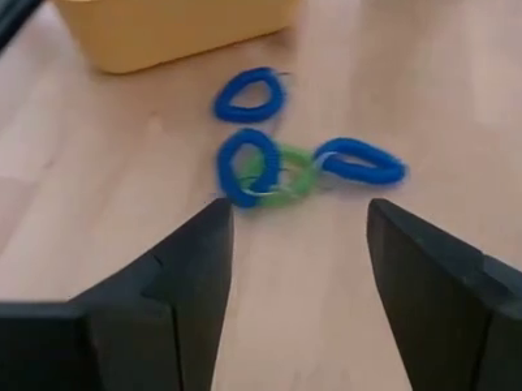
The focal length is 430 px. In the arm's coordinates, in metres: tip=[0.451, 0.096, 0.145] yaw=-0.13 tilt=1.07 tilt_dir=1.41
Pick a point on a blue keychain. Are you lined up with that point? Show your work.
Blue keychain: at (238, 115)
Spot straight below the gripper: (264, 370)
Gap right in the image ≈ -0.017 m
Gap up in the image ≈ 0.161 m
Image right, in the arm's axes = (cos(yaw), sin(yaw)) = (cos(-0.13), sin(-0.13)) = (0.992, -0.130)
Image up, in the arm's axes = (-sin(yaw), cos(yaw)) = (0.130, 0.992)
Move = gap right · image right + gap up · image up = -0.017 · (0.992, -0.130) + 0.161 · (0.130, 0.992) = (0.004, 0.162) m
Target = tip + move = (0.451, 0.096) + (0.004, 0.162) = (0.455, 0.258) m
Length of the move = √(0.004² + 0.162²) = 0.162 m
Lined up (within 0.02 m)? 0.162 ≥ 0.02, so no
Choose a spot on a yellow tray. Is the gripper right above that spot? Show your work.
Yellow tray: at (158, 1)
Spot straight below the gripper: (264, 370)
Gap right in the image ≈ -0.073 m
Gap up in the image ≈ 0.201 m
Image right, in the arm's axes = (cos(yaw), sin(yaw)) = (cos(-0.13), sin(-0.13)) = (0.992, -0.130)
Image up, in the arm's axes = (-sin(yaw), cos(yaw)) = (0.130, 0.992)
Move = gap right · image right + gap up · image up = -0.073 · (0.992, -0.130) + 0.201 · (0.130, 0.992) = (-0.046, 0.209) m
Target = tip + move = (0.451, 0.096) + (-0.046, 0.209) = (0.405, 0.305) m
Length of the move = √((-0.046)² + 0.209²) = 0.214 m
Lined up (within 0.02 m)? 0.214 ≥ 0.02, so no
